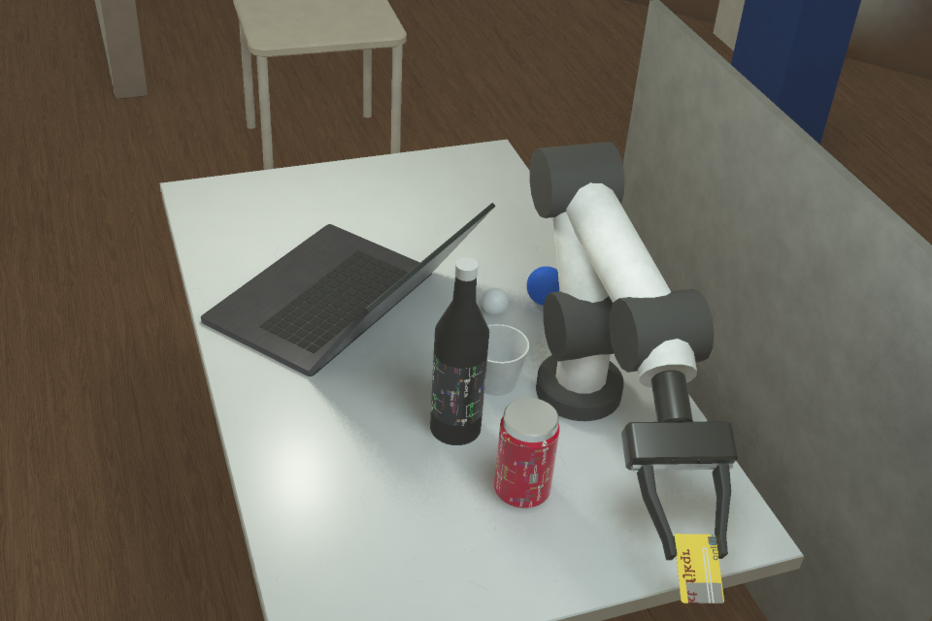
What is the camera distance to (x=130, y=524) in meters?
2.338

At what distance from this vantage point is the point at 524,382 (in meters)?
1.772

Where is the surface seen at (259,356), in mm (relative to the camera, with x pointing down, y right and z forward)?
(73, -325, 1786)

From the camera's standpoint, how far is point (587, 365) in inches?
65.89

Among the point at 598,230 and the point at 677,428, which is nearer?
the point at 677,428

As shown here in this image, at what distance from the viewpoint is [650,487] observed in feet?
4.678

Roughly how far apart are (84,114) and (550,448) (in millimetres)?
2639

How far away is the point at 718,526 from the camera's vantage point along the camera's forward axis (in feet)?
4.658

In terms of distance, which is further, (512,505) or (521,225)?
(521,225)

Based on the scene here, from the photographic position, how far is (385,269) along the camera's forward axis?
1963mm

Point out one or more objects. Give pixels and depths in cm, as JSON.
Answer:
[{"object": "card", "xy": [698, 569], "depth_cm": 139.6}, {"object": "laptop", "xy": [323, 296], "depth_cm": 189.4}]

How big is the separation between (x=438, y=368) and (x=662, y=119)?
3.192ft

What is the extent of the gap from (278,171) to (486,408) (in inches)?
30.03

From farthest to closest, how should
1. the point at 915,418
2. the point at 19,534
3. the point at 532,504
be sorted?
1. the point at 19,534
2. the point at 915,418
3. the point at 532,504

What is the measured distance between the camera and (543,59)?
412.6 cm

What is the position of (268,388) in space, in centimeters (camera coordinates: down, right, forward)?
(11.9, -30.1, 173.0)

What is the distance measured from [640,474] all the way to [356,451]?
0.425m

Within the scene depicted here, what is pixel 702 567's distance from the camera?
4.587 feet
